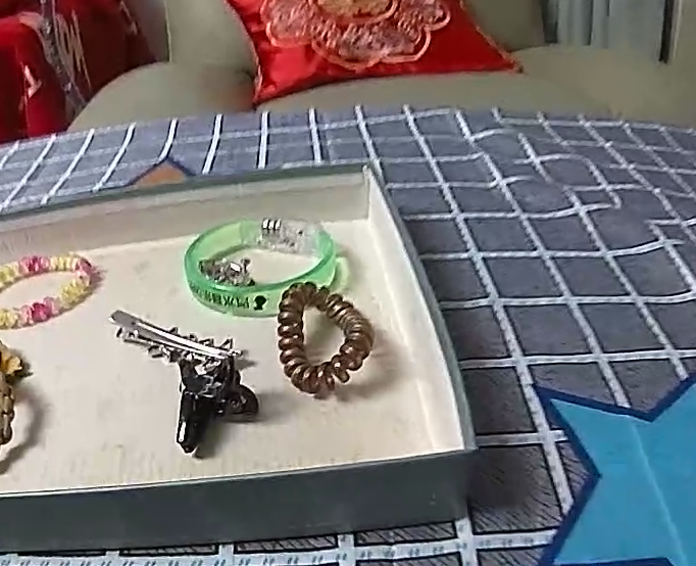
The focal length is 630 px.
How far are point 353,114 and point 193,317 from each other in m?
0.291

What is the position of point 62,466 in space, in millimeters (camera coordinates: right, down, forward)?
(-107, 66, 211)

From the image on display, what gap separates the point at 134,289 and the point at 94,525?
15.5cm

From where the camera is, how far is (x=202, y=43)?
1.147m

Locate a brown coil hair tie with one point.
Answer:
[326, 340]

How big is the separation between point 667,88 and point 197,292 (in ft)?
2.901

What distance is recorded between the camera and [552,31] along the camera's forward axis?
1307 mm

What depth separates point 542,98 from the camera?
2.742 feet

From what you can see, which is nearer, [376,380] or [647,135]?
[376,380]

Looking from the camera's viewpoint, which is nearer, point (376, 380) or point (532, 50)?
point (376, 380)

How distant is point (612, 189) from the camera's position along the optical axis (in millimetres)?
403

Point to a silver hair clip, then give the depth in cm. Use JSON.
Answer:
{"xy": [172, 335], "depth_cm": 26.0}

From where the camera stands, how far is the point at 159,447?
21.9cm

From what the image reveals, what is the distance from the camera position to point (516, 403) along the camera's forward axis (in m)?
0.240

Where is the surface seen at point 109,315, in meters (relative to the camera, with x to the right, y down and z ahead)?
(-0.115, 0.013, 0.289)

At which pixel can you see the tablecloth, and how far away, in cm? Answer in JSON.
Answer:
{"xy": [662, 279], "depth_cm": 31.5}

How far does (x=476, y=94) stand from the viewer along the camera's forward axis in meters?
0.842

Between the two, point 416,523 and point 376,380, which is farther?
point 376,380

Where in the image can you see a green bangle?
(264,264)

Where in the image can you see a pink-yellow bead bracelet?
[35, 291]

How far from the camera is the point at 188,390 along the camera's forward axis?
0.221 metres

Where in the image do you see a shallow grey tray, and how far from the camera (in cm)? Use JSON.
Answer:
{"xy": [101, 509], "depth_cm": 16.9}

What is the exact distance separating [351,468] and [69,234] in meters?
0.249
